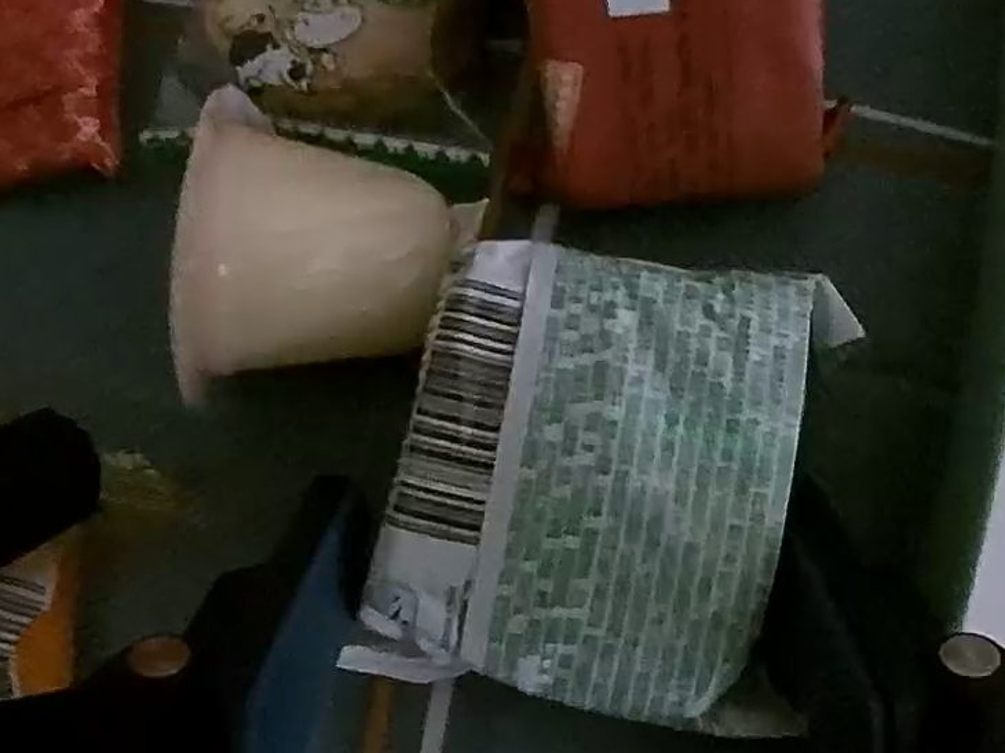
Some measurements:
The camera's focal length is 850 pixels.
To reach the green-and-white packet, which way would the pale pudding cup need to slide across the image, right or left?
right
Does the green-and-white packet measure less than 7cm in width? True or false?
true
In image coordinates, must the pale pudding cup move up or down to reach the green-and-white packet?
down
